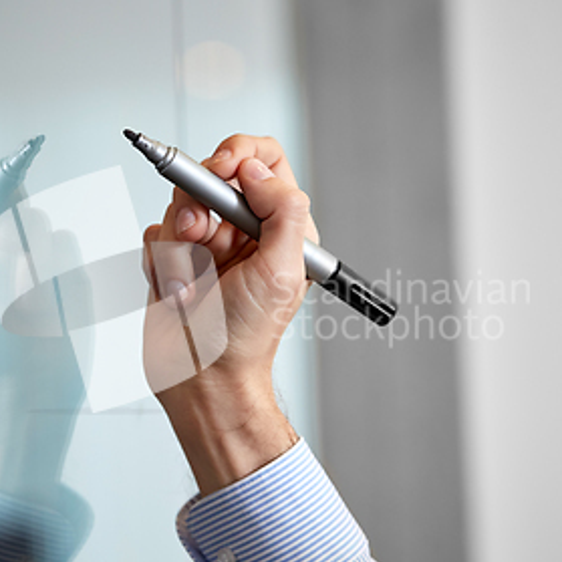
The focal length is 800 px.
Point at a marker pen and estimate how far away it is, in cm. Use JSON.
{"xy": [252, 226], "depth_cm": 33.0}
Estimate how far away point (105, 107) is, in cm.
31.4
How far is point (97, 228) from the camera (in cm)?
30.2
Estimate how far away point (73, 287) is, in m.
0.297
